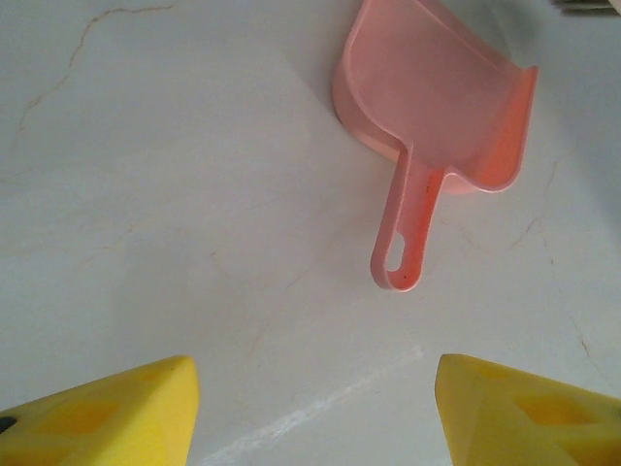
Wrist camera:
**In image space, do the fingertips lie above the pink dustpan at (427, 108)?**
No

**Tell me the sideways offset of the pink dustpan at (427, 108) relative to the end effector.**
Right 0.075 m

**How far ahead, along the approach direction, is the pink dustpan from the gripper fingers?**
Approx. 0.196 m

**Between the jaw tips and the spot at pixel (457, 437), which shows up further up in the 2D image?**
The jaw tips

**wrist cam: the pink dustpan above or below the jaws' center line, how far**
Up 0.037 m

